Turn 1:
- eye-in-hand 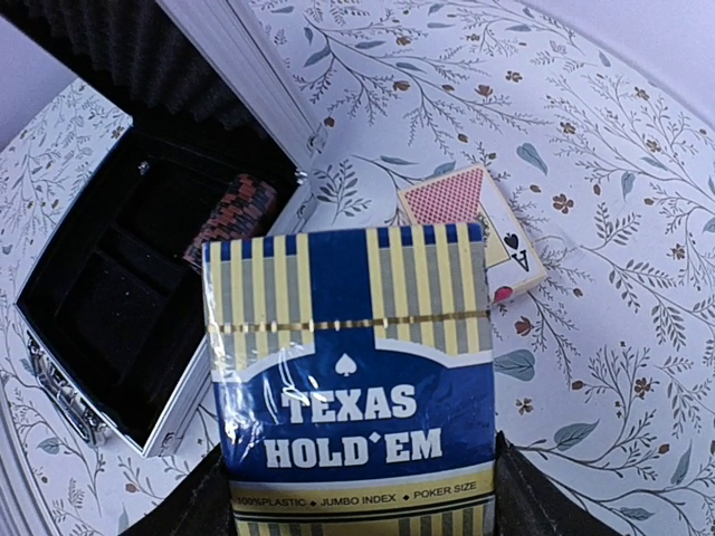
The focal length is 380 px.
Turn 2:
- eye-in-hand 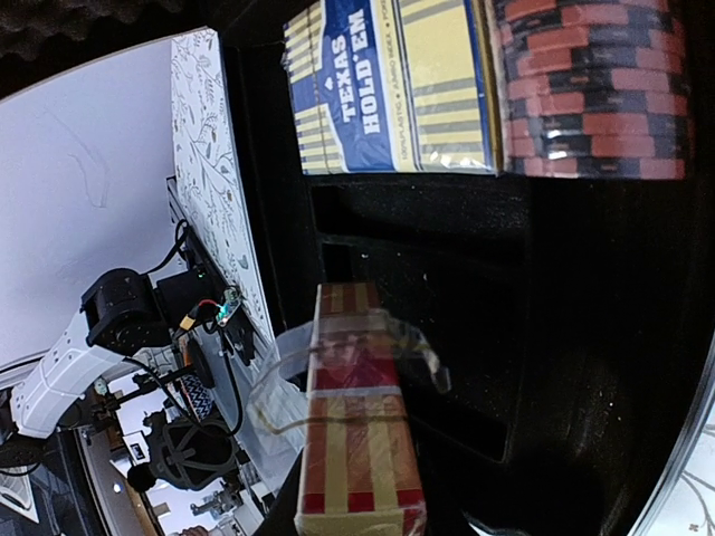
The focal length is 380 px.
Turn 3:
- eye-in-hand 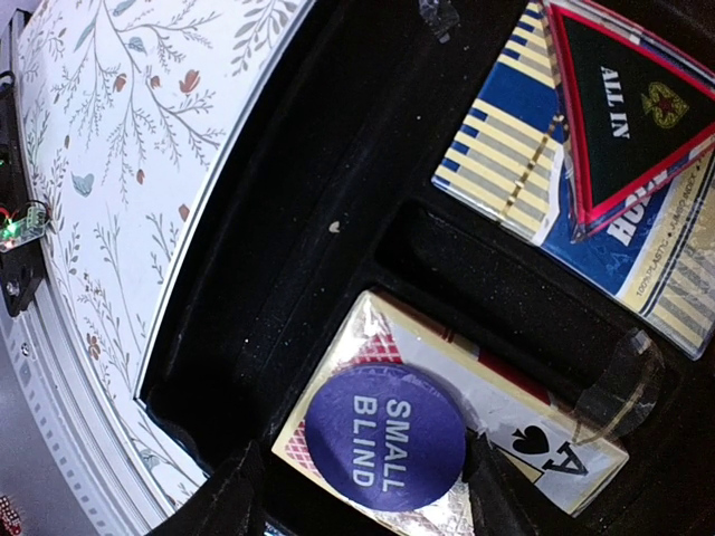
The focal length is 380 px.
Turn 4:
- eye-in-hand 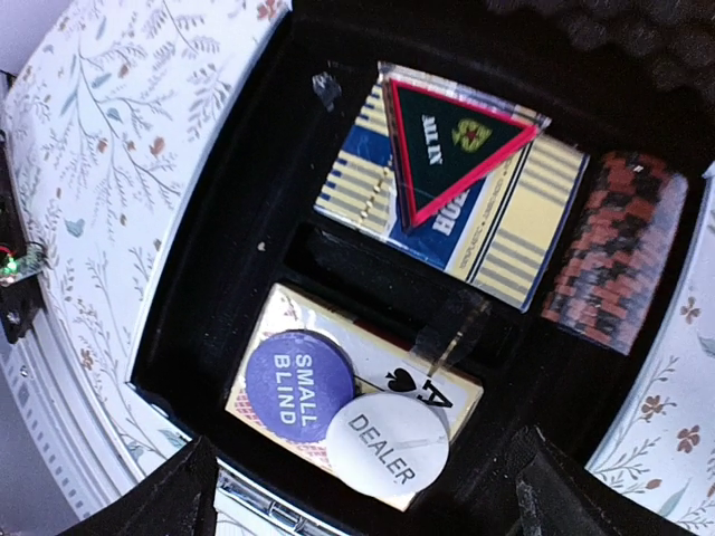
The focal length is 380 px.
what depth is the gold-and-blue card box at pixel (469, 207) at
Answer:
From the viewpoint of this photo, the gold-and-blue card box at pixel (469, 207) is 13.4 cm away.
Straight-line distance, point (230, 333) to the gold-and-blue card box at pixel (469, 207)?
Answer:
The segment joining point (230, 333) and the gold-and-blue card box at pixel (469, 207) has a length of 12.2 cm.
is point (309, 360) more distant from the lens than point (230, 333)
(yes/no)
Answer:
no
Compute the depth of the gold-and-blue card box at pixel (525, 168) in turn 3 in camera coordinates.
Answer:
The gold-and-blue card box at pixel (525, 168) in turn 3 appears at a camera distance of 8.5 cm.
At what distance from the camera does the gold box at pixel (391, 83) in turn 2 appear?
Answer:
Measured from the camera, the gold box at pixel (391, 83) in turn 2 is 9.8 cm away.
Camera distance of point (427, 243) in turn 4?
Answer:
The picture puts point (427, 243) in turn 4 at a depth of 13.7 cm.
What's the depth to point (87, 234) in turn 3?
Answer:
Point (87, 234) in turn 3 lies at roughly 17.1 cm from the camera.
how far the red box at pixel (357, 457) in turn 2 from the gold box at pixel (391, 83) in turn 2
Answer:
The 3D distance between the red box at pixel (357, 457) in turn 2 and the gold box at pixel (391, 83) in turn 2 comes to 9.3 cm.
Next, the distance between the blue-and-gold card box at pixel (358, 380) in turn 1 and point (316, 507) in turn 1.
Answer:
The blue-and-gold card box at pixel (358, 380) in turn 1 and point (316, 507) in turn 1 are 3.2 cm apart.
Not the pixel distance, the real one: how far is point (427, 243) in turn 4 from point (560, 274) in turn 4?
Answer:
Going straight from point (427, 243) in turn 4 to point (560, 274) in turn 4 covers 5.1 cm.
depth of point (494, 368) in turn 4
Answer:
The range from the camera to point (494, 368) in turn 4 is 13.7 cm.
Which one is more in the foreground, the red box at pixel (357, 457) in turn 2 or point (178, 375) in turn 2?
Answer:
The red box at pixel (357, 457) in turn 2 and point (178, 375) in turn 2 differ in depth, and the closer of them is the red box at pixel (357, 457) in turn 2.
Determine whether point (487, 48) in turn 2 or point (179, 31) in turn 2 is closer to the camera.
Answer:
Between point (487, 48) in turn 2 and point (179, 31) in turn 2, the one that comes first in depth is point (487, 48) in turn 2.
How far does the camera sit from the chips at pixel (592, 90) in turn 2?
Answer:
Relative to the camera, the chips at pixel (592, 90) in turn 2 sits at a depth of 4.5 cm.
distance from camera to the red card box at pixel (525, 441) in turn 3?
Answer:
The distance between the lens and the red card box at pixel (525, 441) in turn 3 is 8.8 cm.
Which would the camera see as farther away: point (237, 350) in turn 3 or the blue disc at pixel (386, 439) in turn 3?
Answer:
Between point (237, 350) in turn 3 and the blue disc at pixel (386, 439) in turn 3, the more distant from the lens is point (237, 350) in turn 3.
